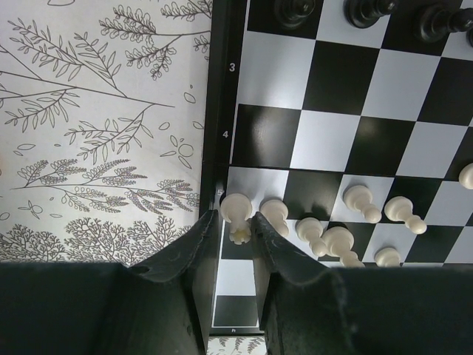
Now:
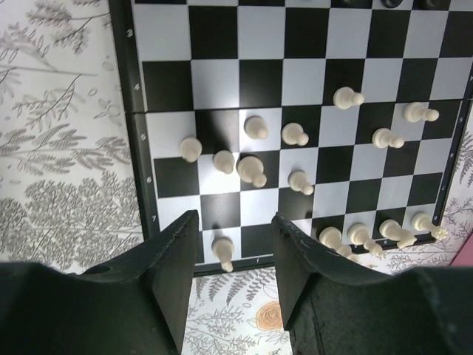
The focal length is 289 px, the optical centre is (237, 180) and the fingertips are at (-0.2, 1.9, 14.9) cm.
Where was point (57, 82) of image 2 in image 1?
[123, 110]
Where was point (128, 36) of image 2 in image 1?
[231, 70]
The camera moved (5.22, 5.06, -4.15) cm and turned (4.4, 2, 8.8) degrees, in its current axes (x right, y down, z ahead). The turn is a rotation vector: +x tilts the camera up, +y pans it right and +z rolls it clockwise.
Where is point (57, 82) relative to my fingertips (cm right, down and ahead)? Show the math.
Match in image 1: (123, 110)
Lens distortion: small
With the camera's turn undone = (123, 110) rotated by (-4.4, -2, -8.8) degrees = (105, 151)
Shift in y = 151 − 82 = 69 px
Pixels from centre = 151 − 180 = -29 px
Depth = (focal length × move down − pixels from centre × move ahead) / shift = (289 × 5.06 − (-29) × (-4.15)) / 69 = (1462.34 − 120.35) / 69 = 1341.99 / 69 = 19.4 cm
Right of the camera ≈ -12.3 cm
Down from the camera ≈ -6.7 cm
Offset = (right, down, depth) − fingertips = (-12.3, -6.7, 19.4) − (-0.2, 1.9, 14.9) = (-12.1, -8.6, 4.5) cm
Would closing now pinch that exact spot? no
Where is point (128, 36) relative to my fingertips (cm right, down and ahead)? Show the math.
Match in image 1: (231, 70)
Lens distortion: small
With the camera's turn undone = (231, 70) rotated by (-4.4, -2, -8.8) degrees = (207, 97)
Shift in x = 207 − 128 = 79 px
Pixels from centre = 207 − 237 = -30 px
Depth = (focal length × move right − pixels from centre × move ahead) / shift = (289 × 5.22 − (-30) × (-4.15)) / 79 = (1508.58 − 124.5) / 79 = 1384.08 / 79 = 17.5 cm
Right of the camera = (x − centre x) × depth / focal length = (128 − 237) × 17.5 / 289 = -6.6 cm
Down from the camera = (y − centre y) × depth / focal length = (36 − 180) × 17.5 / 289 = -8.7 cm
Offset = (right, down, depth) − fingertips = (-6.6, -8.7, 17.5) − (-0.2, 1.9, 14.9) = (-6.4, -10.6, 2.6) cm
Would closing now pinch that exact spot? no
